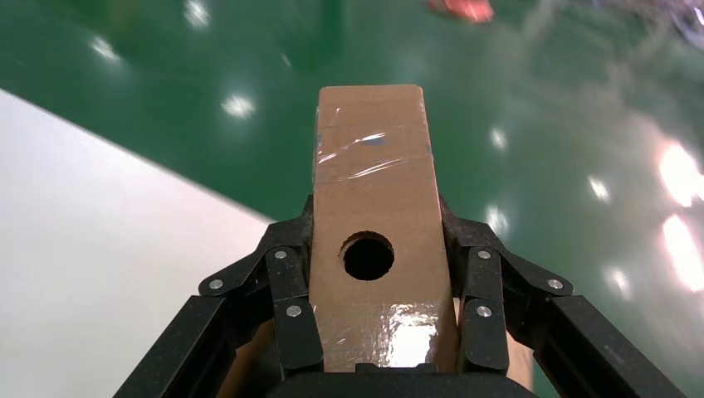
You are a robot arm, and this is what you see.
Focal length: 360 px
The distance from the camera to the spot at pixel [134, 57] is 78.2 cm.
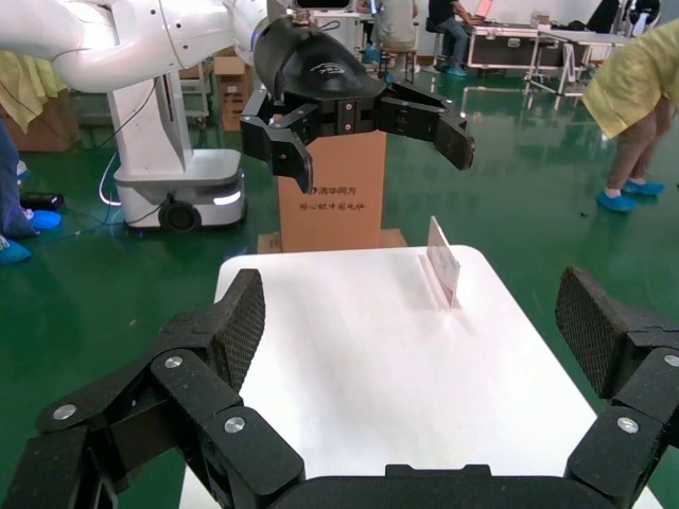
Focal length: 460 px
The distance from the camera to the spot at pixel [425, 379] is 71.3 cm.
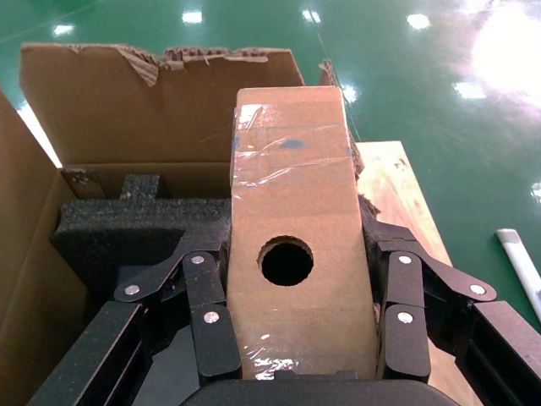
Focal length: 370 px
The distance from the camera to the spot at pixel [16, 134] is 35.4 cm.
